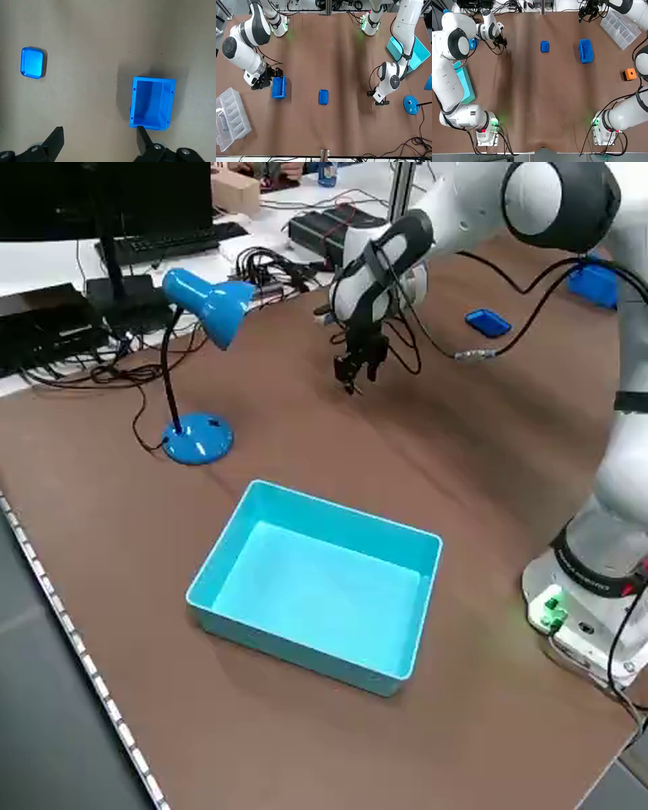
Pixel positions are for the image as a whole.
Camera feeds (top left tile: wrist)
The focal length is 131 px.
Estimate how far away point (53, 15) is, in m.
0.448
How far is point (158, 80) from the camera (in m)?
0.358
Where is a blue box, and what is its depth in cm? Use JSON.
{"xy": [152, 103], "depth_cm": 44.3}
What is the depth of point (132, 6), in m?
0.405
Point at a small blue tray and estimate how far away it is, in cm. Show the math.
Position in the image: (32, 63)
Opposite edges: (31, 77), (32, 48)
Size in the image = √((32 - 31)² + (77 - 48)²) = 29 px
Real size ≈ 10.8 cm
Distance = focal length × real size / size in the image = 131 × 10.8 / 29 = 48.8 cm
